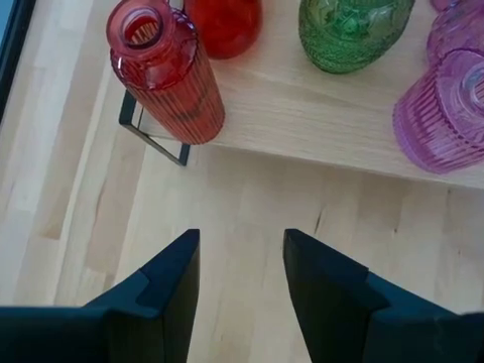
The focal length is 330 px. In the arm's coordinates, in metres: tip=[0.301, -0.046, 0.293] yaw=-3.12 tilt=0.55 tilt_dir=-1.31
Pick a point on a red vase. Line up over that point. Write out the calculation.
Red vase: pixel (164, 70)
Going straight down, the gripper lands at: (255, 244)
Offset right in the image ≈ -0.038 m
Offset up in the image ≈ 0.086 m
Image right, in the arm's axes = (cos(yaw), sin(yaw)) = (cos(-3.12), sin(-3.12)) = (-1.000, -0.022)
Image up, in the arm's axes = (-sin(yaw), cos(yaw)) = (0.022, -1.000)
Move = offset right * image right + offset up * image up = -0.038 * (-1.000, -0.022) + 0.086 * (0.022, -1.000) = (0.040, -0.085) m
New position = tip + move = (0.301, -0.046) + (0.040, -0.085) = (0.341, -0.131) m
Distance to move = sqrt(0.040^2 + (-0.085)^2) = 0.094 m
Lined up already (within 0.02 m)? 0.094 >= 0.02, so no
